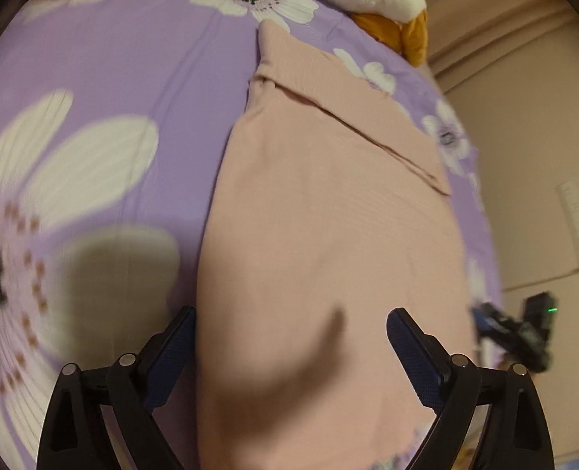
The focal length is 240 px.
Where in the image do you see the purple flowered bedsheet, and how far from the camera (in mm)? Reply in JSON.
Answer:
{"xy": [132, 68], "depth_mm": 123}

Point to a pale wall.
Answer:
[532, 131]

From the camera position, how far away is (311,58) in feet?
0.871

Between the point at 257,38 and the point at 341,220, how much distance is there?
0.834 ft

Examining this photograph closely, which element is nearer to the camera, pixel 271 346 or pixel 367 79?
pixel 271 346

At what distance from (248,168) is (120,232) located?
0.276ft

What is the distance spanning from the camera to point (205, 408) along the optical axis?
0.085m

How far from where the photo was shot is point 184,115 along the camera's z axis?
13.7 centimetres

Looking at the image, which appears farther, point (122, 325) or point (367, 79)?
point (367, 79)

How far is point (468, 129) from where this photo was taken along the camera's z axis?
996 millimetres

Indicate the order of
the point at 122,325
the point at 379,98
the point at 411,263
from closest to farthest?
1. the point at 122,325
2. the point at 411,263
3. the point at 379,98

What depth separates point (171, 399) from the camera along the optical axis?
81 mm

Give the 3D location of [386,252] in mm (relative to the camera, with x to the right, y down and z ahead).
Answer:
(84, 15, 196)

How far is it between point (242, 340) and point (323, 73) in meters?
0.311

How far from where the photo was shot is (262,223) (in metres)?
0.138

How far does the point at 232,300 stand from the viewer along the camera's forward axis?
0.371ft

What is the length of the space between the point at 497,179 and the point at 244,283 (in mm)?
1291

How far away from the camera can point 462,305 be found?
259 millimetres

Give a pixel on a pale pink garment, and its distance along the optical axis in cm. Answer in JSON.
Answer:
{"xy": [327, 217], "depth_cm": 16.8}

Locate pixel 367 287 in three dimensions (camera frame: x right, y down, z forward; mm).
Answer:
(57, 39, 168)
